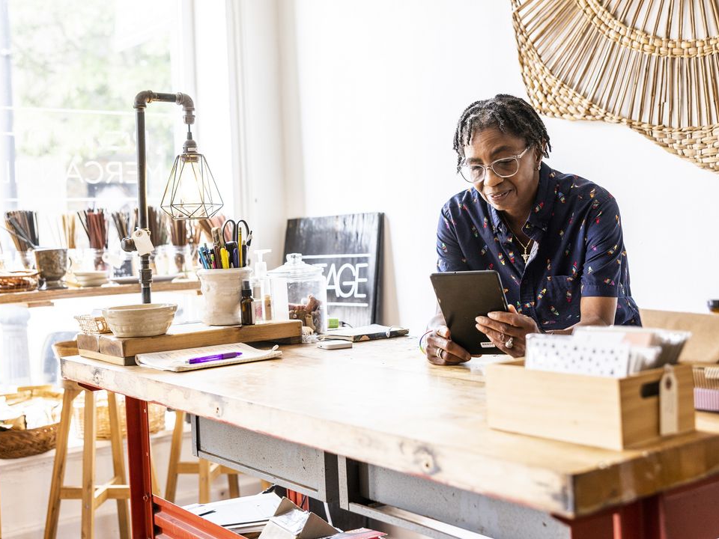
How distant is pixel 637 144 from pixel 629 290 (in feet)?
1.59

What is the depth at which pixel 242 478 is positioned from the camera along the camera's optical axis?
12.6 ft

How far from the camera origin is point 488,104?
2288 millimetres

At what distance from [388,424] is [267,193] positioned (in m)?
2.83

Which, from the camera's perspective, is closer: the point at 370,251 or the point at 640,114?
the point at 640,114

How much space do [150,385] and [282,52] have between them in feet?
8.41

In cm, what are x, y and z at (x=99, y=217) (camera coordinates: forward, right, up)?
(343, -109, 22)

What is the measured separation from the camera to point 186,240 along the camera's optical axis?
3.61m

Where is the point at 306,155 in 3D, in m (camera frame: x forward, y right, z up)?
(3.97, -0.25, 0.55)

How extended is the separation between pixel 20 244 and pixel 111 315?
1331mm

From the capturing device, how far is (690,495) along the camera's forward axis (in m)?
1.26

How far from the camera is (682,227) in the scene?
246 cm

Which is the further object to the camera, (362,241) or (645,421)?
(362,241)

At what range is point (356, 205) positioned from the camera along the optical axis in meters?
3.68

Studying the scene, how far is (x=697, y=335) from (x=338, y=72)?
261 cm

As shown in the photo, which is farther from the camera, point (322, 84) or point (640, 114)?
point (322, 84)

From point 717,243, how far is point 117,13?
9.62 ft

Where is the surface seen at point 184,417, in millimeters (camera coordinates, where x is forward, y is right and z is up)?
(3582, -765, -647)

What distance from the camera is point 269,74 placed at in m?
4.05

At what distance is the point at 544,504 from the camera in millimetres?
1024

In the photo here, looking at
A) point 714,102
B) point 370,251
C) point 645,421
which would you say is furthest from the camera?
point 370,251

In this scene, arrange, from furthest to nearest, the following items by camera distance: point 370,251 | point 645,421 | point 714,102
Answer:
point 370,251, point 714,102, point 645,421

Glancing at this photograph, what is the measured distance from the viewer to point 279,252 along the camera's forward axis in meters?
4.07
